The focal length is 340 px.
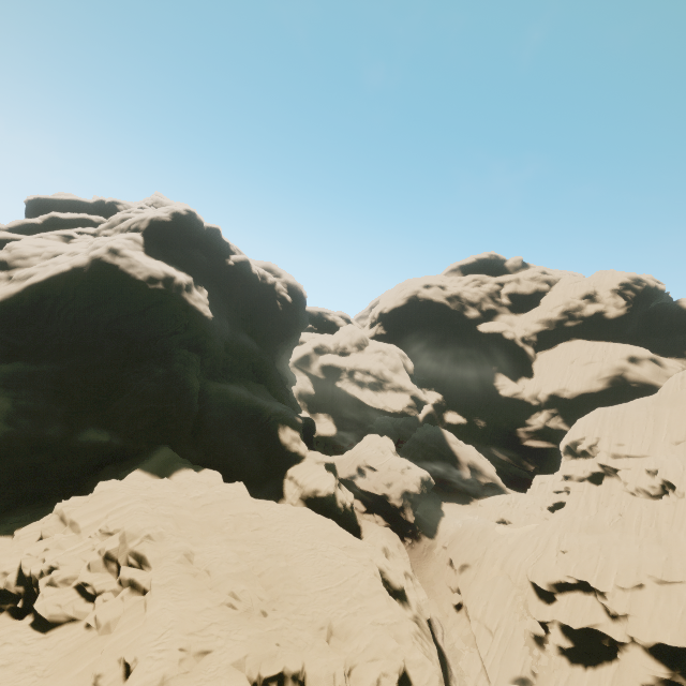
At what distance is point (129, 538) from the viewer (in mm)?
19359

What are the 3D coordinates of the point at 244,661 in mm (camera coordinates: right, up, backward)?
(-4559, -14824, -15945)

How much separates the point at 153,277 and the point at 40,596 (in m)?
30.5

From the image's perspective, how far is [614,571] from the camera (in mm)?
31781

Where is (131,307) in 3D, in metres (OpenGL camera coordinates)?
(-22.45, 3.81, -36.38)

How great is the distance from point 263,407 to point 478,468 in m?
52.3

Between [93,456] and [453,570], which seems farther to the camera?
[453,570]

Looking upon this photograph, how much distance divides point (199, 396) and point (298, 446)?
13892mm

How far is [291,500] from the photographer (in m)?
38.3

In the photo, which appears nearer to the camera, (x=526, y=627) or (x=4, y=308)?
(x=4, y=308)

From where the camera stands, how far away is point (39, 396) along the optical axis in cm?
2962

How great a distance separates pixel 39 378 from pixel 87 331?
18.9 feet

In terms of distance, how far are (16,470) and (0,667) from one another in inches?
626

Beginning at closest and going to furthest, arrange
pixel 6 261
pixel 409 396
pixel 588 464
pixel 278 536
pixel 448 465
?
pixel 278 536
pixel 6 261
pixel 588 464
pixel 448 465
pixel 409 396

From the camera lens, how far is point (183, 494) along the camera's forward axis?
26.1m

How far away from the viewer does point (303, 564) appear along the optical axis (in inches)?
1004

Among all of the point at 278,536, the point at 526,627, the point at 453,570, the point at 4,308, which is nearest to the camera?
the point at 278,536

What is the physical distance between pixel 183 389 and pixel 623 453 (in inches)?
2241

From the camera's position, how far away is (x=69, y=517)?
2102cm

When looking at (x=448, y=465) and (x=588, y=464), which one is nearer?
(x=588, y=464)

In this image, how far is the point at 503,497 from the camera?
182ft

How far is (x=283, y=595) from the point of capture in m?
21.6

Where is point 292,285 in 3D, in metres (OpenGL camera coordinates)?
(-9.98, 11.24, -67.25)
